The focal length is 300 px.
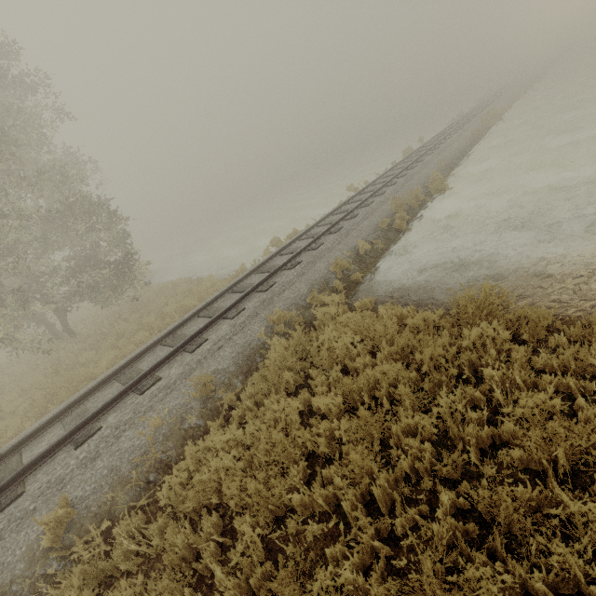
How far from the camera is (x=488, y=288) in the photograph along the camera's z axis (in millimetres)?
4859

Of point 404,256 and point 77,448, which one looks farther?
point 404,256

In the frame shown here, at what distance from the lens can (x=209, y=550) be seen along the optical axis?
11.5 ft

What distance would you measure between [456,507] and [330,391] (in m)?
2.40

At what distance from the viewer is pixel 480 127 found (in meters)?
21.6

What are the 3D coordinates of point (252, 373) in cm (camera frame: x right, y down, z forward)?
(-96, 162, 636)

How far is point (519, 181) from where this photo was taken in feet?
37.2

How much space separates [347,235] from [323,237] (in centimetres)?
97

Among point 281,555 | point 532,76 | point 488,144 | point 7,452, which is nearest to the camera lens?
point 281,555

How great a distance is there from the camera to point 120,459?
17.1ft

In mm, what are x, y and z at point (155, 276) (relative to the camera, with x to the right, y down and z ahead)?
(-13296, -2036, 27719)

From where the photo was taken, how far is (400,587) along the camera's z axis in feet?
8.98

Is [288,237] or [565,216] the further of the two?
[288,237]

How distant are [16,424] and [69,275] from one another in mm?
7611

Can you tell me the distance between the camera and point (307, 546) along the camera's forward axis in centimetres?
334

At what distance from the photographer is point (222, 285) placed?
1329 centimetres

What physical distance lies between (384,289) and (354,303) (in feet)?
2.83

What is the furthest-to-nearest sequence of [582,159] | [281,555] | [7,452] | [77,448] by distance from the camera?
[582,159], [7,452], [77,448], [281,555]

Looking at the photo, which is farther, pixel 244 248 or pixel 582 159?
pixel 244 248

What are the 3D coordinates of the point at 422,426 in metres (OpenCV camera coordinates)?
(1.57, 1.62, 3.76)

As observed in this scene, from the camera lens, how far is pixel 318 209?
25297mm
